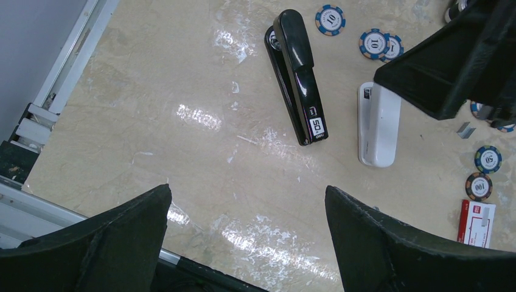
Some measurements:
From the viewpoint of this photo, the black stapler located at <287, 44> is 27.0 cm away.
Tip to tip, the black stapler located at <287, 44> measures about 13.9 cm.
